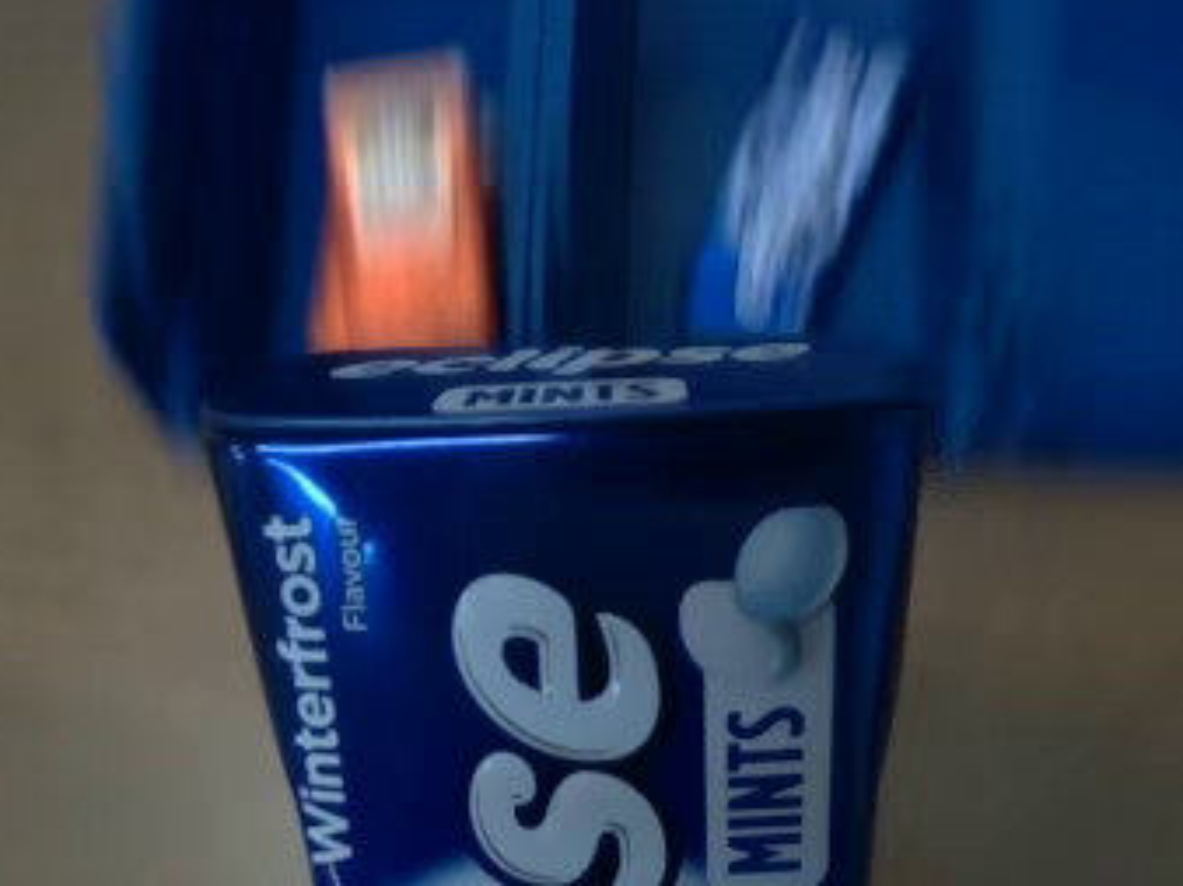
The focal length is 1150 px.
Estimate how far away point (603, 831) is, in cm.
6.1
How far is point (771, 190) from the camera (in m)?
0.287
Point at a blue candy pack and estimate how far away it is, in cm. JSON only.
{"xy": [572, 541], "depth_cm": 5.6}
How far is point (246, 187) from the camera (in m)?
0.280
